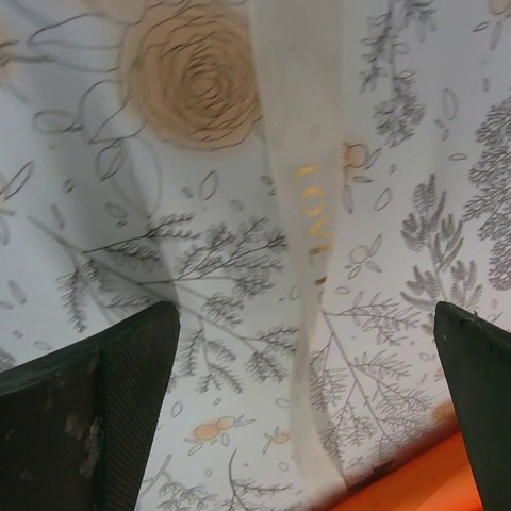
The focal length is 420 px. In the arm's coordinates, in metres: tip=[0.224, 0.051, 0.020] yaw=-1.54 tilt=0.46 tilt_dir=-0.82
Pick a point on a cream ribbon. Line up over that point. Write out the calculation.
Cream ribbon: at (296, 32)
Where the gripper would land: (289, 283)
Gap right in the picture: about 0.003 m
Gap up in the picture: about 0.087 m
Picture right, in the arm's axes = (cos(yaw), sin(yaw)) = (cos(-1.54), sin(-1.54)) = (0.031, -1.000)
Picture up, in the arm's axes = (-sin(yaw), cos(yaw)) = (1.000, 0.031)
Move = gap right * picture right + gap up * picture up = 0.003 * (0.031, -1.000) + 0.087 * (1.000, 0.031) = (0.087, 0.000) m
Target = tip + move = (0.224, 0.051) + (0.087, 0.000) = (0.311, 0.051) m
Length of the move = sqrt(0.087^2 + 0.000^2) = 0.087 m
Lined up to begin with (within 0.02 m)? 0.087 >= 0.02, so no
